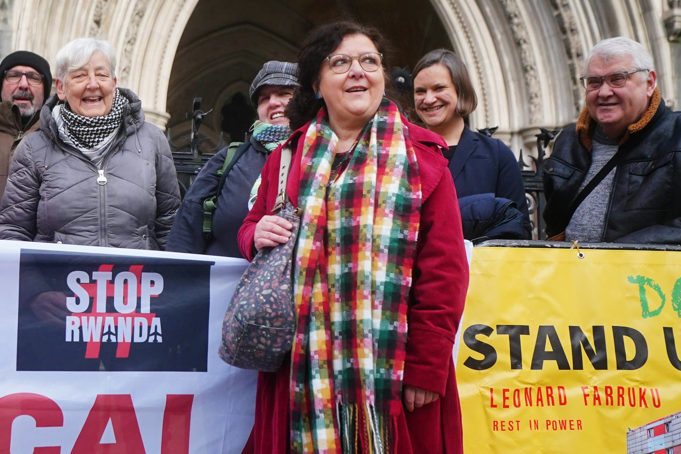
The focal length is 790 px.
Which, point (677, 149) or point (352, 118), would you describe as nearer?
point (352, 118)

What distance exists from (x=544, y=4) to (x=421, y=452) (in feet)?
33.4

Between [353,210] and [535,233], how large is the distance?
243 inches

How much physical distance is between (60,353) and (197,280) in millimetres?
577

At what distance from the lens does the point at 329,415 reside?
89.3 inches

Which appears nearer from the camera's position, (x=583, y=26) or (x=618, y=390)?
(x=618, y=390)

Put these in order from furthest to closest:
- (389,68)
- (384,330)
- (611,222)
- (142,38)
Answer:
(142,38) → (611,222) → (389,68) → (384,330)

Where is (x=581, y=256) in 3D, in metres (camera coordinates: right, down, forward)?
(0.95, 0.12, 3.13)

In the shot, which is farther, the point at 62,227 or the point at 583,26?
the point at 583,26

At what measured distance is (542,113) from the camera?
1126 centimetres

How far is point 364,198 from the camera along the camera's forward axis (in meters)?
2.39

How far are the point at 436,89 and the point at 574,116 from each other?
8.06 meters

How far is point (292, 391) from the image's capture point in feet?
7.69

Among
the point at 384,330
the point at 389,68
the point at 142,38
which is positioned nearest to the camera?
the point at 384,330

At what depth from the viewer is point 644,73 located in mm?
3334

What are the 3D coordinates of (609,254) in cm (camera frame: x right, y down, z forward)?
(106, 11, 315)

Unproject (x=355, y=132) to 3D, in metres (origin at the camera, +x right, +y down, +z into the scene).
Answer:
(0.05, -0.30, 2.58)

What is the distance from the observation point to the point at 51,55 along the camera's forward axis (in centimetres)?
922

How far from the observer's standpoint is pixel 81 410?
280 centimetres

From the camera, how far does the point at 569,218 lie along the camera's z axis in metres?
3.56

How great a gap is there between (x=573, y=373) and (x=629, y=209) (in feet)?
2.55

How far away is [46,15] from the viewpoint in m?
9.33

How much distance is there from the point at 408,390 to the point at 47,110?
2122 millimetres
